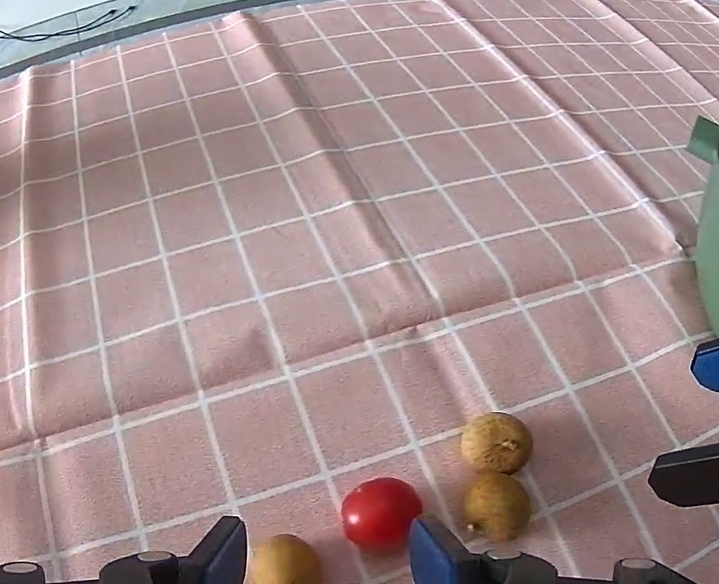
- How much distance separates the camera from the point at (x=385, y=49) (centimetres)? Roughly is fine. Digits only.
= 44
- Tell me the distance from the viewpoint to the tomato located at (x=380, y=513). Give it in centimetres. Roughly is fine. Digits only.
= 21
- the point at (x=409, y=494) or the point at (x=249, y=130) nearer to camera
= point at (x=409, y=494)
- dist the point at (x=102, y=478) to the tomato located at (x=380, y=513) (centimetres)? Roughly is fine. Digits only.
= 12
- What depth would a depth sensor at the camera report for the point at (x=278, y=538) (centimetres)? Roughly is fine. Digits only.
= 20
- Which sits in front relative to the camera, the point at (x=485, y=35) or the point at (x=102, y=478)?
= point at (x=102, y=478)
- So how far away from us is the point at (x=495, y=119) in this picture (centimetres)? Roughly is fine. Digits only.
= 39
